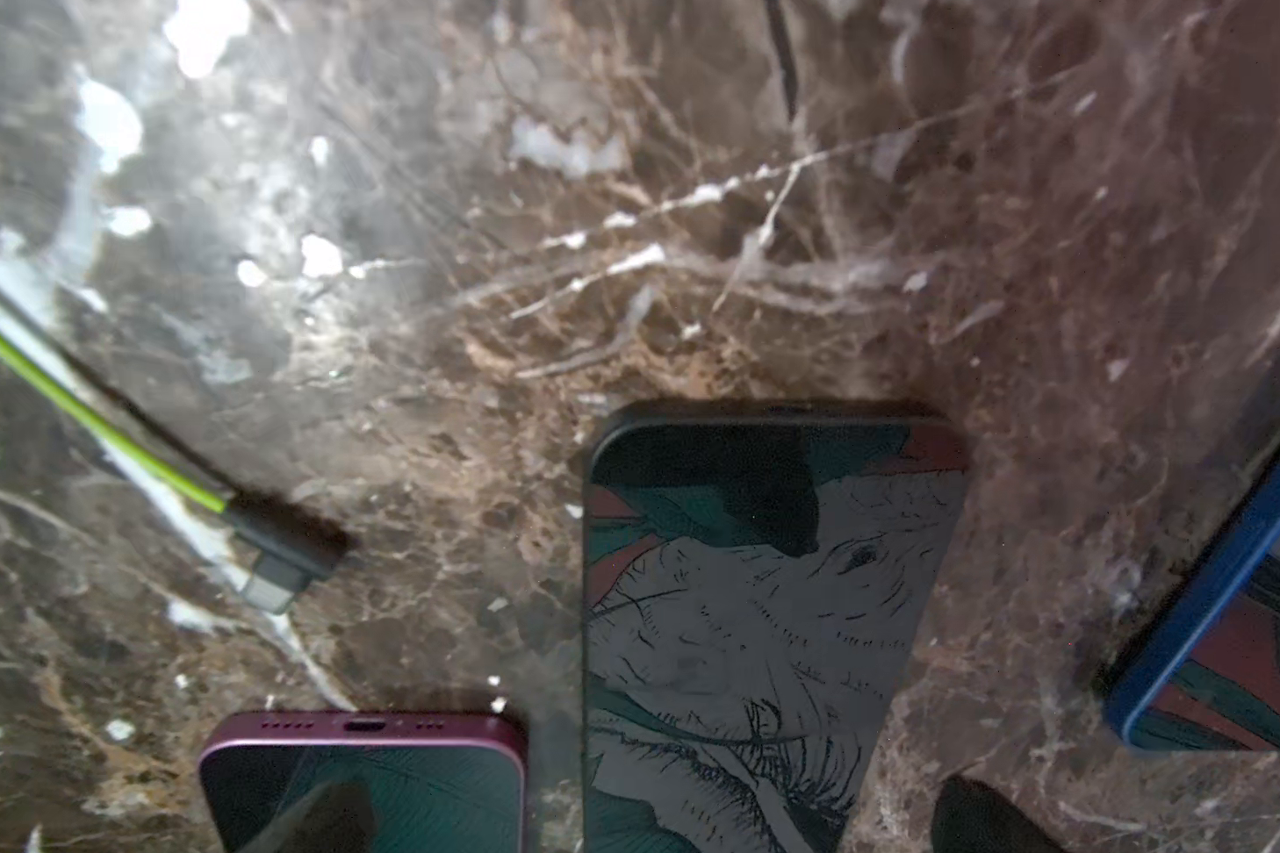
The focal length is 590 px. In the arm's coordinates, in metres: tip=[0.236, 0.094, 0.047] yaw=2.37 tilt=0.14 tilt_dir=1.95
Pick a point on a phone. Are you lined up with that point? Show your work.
Phone: at (766, 519)
Where the gripper would land: (628, 649)
Error right in the picture: about 0.027 m
Error up in the picture: about 0.030 m
Picture right, in the arm's axes = (cos(yaw), sin(yaw)) = (cos(2.37), sin(2.37)) = (-0.717, 0.697)
Picture up, in the arm's axes = (-sin(yaw), cos(yaw)) = (-0.697, -0.717)
Move = error right * picture right + error up * picture up = 0.027 * (-0.717, 0.697) + 0.030 * (-0.697, -0.717) = (-0.040, -0.003) m
Target = tip + move = (0.236, 0.094) + (-0.040, -0.003) = (0.196, 0.091) m
Length of the move = sqrt((-0.040)^2 + (-0.003)^2) = 0.040 m
Lined up (within 0.02 m)? 0.040 >= 0.02, so no
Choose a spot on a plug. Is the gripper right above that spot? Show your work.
Plug: at (304, 548)
Where the gripper would land: (628, 649)
Error right in the picture: about -0.057 m
Error up in the picture: about 0.028 m
Picture right, in the arm's axes = (cos(yaw), sin(yaw)) = (cos(2.37), sin(2.37)) = (-0.717, 0.697)
Picture up, in the arm's axes = (-sin(yaw), cos(yaw)) = (-0.697, -0.717)
Move = error right * picture right + error up * picture up = -0.057 * (-0.717, 0.697) + 0.028 * (-0.697, -0.717) = (0.021, -0.060) m
Target = tip + move = (0.236, 0.094) + (0.021, -0.060) = (0.257, 0.034) m
Length of the move = sqrt(0.021^2 + (-0.060)^2) = 0.064 m
Lined up (within 0.02 m)? 0.064 >= 0.02, so no
